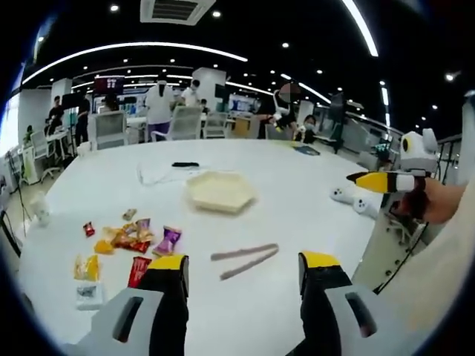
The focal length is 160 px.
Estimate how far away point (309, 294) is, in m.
0.063
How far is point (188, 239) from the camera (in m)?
0.308
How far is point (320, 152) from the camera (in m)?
1.515
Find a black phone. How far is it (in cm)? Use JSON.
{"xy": [185, 165], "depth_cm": 63.3}
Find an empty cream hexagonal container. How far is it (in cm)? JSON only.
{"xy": [220, 191], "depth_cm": 49.9}
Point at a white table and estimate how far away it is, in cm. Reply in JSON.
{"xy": [297, 222], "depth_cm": 41.4}
